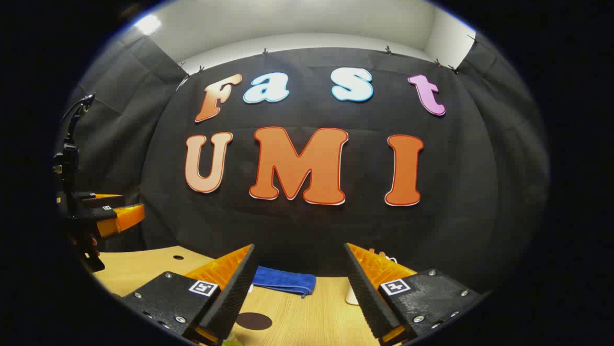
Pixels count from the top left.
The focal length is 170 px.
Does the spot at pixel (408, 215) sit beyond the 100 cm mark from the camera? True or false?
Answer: false
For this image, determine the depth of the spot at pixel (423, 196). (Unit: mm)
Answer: It's roughly 547 mm from the lens.
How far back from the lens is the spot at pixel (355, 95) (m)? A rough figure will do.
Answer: Approximately 0.65 m.
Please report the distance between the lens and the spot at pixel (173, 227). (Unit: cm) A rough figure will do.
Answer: Around 65 cm.
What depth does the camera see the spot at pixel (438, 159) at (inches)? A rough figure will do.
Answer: Somewhere near 22 in.
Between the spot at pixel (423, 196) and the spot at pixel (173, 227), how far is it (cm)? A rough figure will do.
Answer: Best guess: 122 cm.
